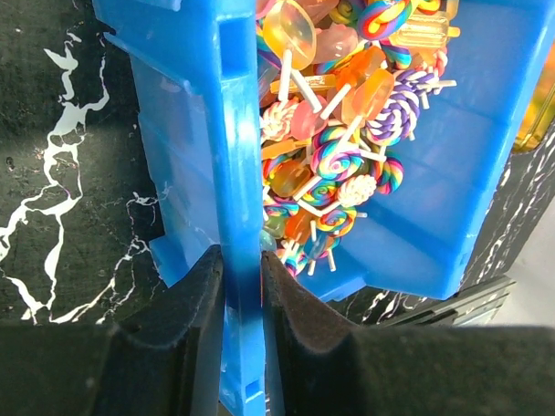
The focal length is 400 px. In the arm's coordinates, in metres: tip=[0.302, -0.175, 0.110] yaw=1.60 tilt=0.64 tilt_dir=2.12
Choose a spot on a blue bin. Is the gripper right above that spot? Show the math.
Blue bin: at (183, 28)
Spot straight below the gripper: (177, 192)
Offset right in the picture ≈ -0.017 m
Offset up in the picture ≈ 0.081 m
Picture right, in the arm's axes = (cos(yaw), sin(yaw)) = (cos(1.60), sin(1.60)) = (-0.029, 1.000)
Picture up, in the arm's axes = (-sin(yaw), cos(yaw)) = (-1.000, -0.029)
Move = offset right * picture right + offset up * picture up = -0.017 * (-0.029, 1.000) + 0.081 * (-1.000, -0.029) = (-0.081, -0.019) m
Target = tip + move = (0.302, -0.175) + (-0.081, -0.019) = (0.221, -0.194) m
Distance to move = sqrt((-0.081)^2 + (-0.019)^2) = 0.083 m
Lined up (within 0.02 m)? 0.083 >= 0.02, so no
